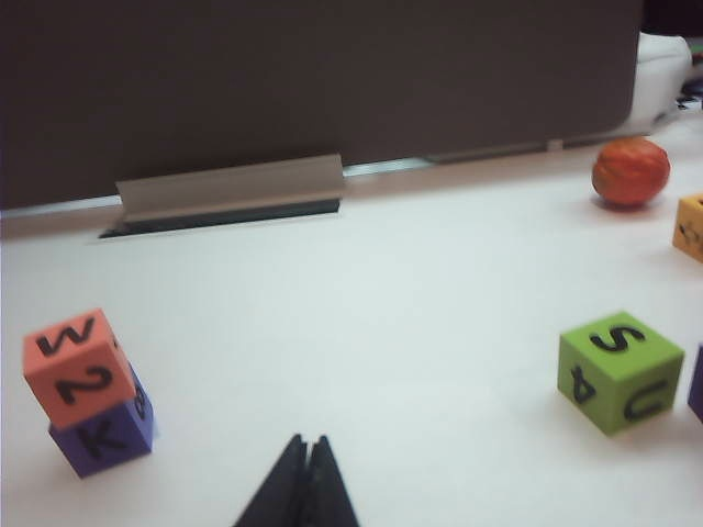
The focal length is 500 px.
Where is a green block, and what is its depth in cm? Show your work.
Location: (618, 367)
Edges: (564, 393), (675, 344)
Apparent span = sqrt((675 - 564)**2 + (393 - 344)**2) = 121 px
Actual span ~ 7.5 cm
Distance from the camera = focal length * actual span / apparent span = 500 * 7.5 / 121 = 31.0 cm
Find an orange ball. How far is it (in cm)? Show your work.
Location: (631, 169)
Edges: (631, 137), (631, 204)
Apparent span = 204 - 137 = 67 px
Actual span ~ 7.2 cm
Distance from the camera = focal length * actual span / apparent span = 500 * 7.2 / 67 = 53.7 cm
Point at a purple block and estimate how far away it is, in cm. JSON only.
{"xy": [115, 436], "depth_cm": 34.8}
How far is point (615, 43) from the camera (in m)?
0.659
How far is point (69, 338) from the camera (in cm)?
32.9
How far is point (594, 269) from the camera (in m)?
0.474
